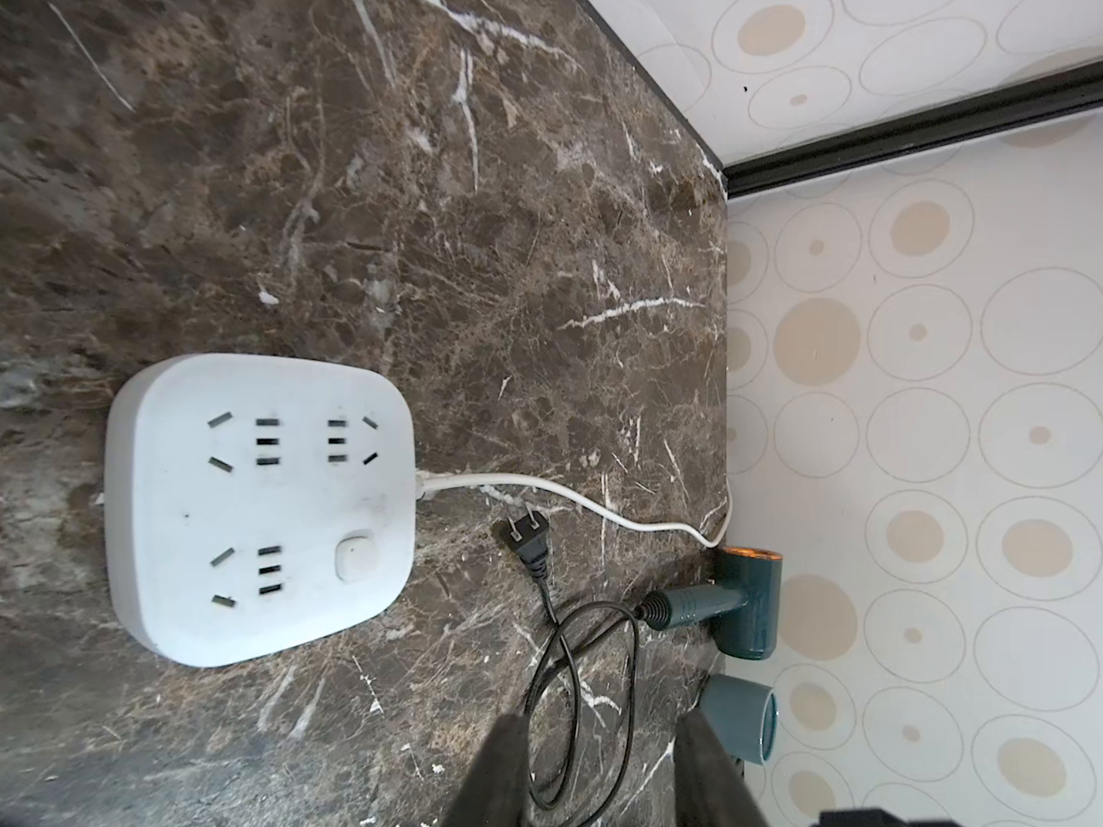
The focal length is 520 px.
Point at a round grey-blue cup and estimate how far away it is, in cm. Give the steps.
Pixel: (740, 718)
Endpoints: (700, 709), (776, 728)
Span in the image = √((776 - 700)² + (728 - 709)²) = 78 px
True span ≈ 8.3 cm
Distance from the camera = focal length × true span / span in the image = 520 × 8.3 / 78 = 55.3 cm
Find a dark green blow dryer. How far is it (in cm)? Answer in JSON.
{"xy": [740, 606], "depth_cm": 57.1}
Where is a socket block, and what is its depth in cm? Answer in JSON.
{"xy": [259, 506], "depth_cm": 17.7}
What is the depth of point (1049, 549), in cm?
54.3
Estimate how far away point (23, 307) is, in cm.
15.1
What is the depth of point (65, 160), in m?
0.158
